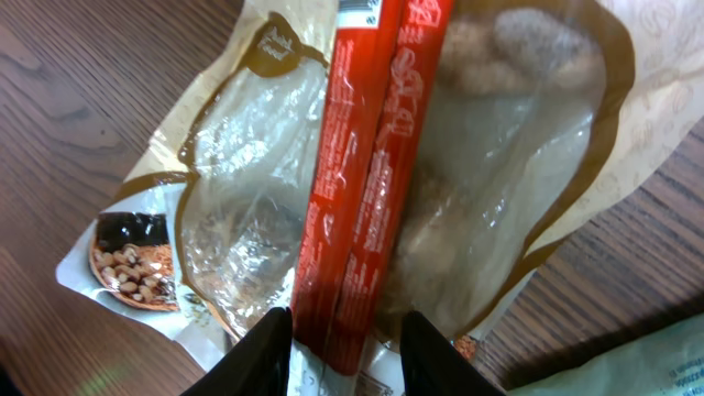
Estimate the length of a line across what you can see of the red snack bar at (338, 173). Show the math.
True size: about 1.2 cm
Edges: (316, 169), (366, 180)
Size in pixels = sqrt((366 - 316)^2 + (180 - 169)^2) = 51 px
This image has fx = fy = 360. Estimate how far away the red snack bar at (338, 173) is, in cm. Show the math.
Distance from the camera = focal length * true size / size in pixels = 360 * 1.2 / 51 = 8.5 cm
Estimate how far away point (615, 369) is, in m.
0.10
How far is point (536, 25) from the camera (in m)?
0.09
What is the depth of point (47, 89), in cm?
19.1
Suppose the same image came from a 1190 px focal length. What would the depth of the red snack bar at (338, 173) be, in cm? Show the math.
Distance from the camera = focal length * true size / size in pixels = 1190 * 1.2 / 51 = 28.0 cm
